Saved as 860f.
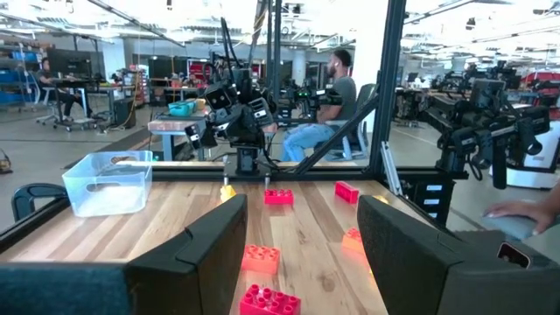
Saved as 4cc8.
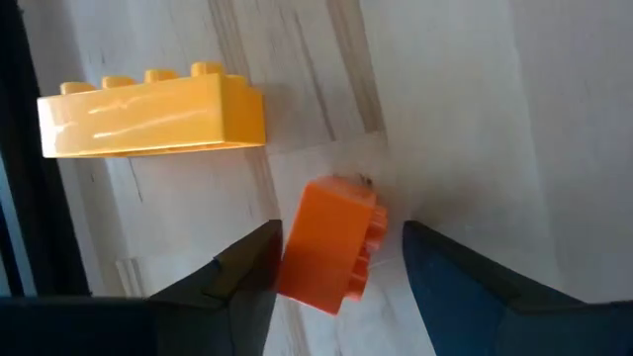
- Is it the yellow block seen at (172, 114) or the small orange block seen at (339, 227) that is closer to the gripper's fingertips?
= small orange block
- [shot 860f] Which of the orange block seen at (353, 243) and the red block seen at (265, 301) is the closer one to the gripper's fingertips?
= red block
